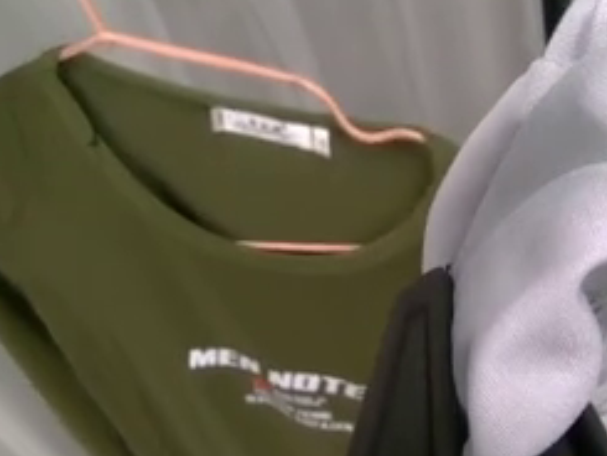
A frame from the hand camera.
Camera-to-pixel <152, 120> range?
45.8 cm.

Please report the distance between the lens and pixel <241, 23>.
107.9 cm.

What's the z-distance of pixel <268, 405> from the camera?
60.8 cm.

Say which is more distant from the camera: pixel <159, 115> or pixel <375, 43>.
Pixel <375, 43>.

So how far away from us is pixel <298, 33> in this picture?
112.1 cm.

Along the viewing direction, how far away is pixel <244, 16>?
107.8 cm.

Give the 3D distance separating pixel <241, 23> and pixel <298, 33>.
8.4 cm.

